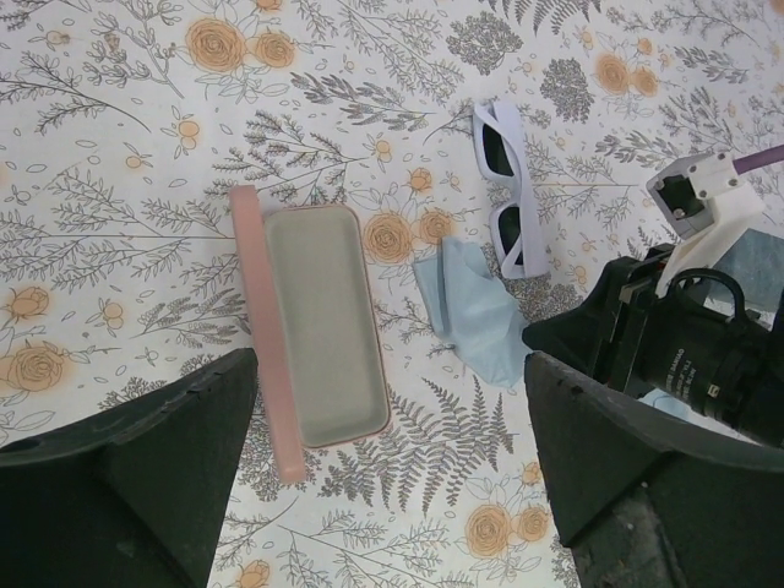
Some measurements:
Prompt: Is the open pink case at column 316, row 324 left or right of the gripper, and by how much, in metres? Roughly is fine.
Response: 0.05 metres to the left.

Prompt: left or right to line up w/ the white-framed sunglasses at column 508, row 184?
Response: Right.

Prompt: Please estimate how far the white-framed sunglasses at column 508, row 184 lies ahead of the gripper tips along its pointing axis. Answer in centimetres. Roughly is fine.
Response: 25 centimetres.

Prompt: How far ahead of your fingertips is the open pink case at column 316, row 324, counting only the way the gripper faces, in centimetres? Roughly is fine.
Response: 12 centimetres.

